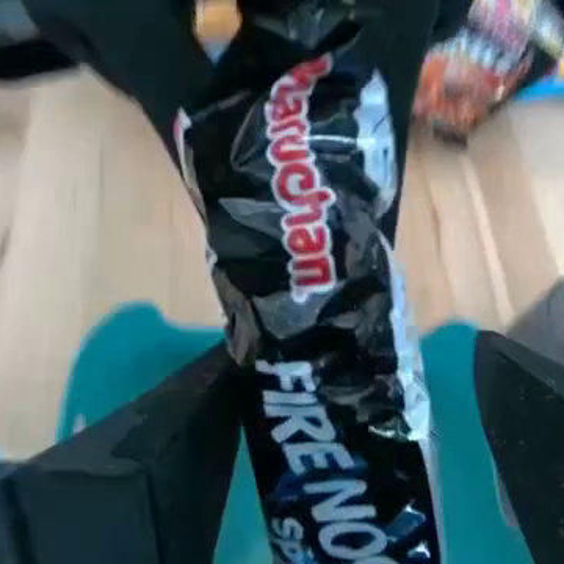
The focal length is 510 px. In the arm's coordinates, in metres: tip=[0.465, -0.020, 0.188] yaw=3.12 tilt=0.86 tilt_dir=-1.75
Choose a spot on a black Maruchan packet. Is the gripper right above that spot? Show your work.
Black Maruchan packet: pixel (314, 267)
Where the gripper would land: (353, 368)
Error right in the picture ≈ -0.014 m
Error up in the picture ≈ 0.008 m
Picture right, in the arm's axes = (cos(yaw), sin(yaw)) = (cos(3.12), sin(3.12)) = (-1.000, 0.022)
Picture up, in the arm's axes = (-sin(yaw), cos(yaw)) = (-0.022, -1.000)
Move = error right × picture right + error up × picture up = -0.014 × (-1.000, 0.022) + 0.008 × (-0.022, -1.000) = (0.014, -0.008) m
Target = tip + move = (0.465, -0.020) + (0.014, -0.008) = (0.479, -0.028) m
Length of the move = √(0.014² + (-0.008)²) = 0.016 m
Lined up (within 0.02 m)? 0.016 < 0.02, so yes
